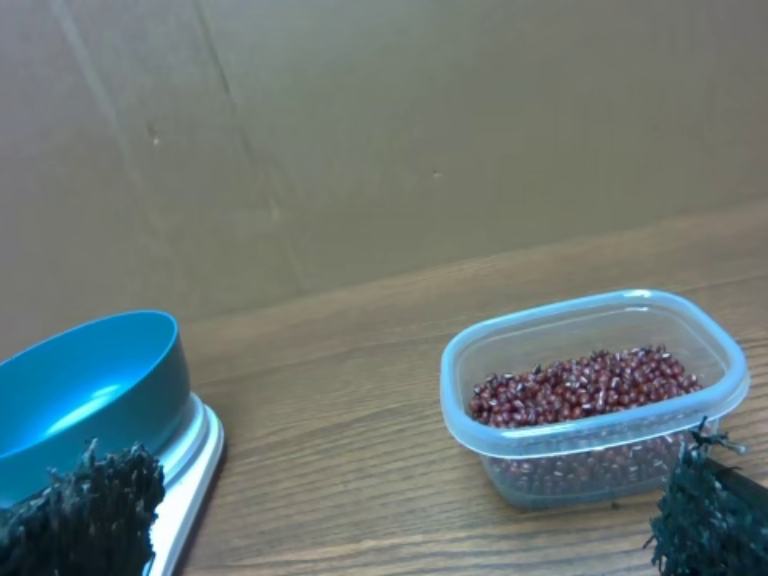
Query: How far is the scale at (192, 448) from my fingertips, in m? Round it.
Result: Estimated at 0.33 meters.
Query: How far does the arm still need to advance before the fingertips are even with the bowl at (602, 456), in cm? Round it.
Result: Roughly 13 centimeters.
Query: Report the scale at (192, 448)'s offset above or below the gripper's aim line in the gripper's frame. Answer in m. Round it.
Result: You'd move 0.19 meters down.
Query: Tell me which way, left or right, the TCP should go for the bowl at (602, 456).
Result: Right, as far as I can tell.
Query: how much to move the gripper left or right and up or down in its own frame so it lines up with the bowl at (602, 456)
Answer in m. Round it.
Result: Move the gripper 0.09 meters right and 0.12 meters down.
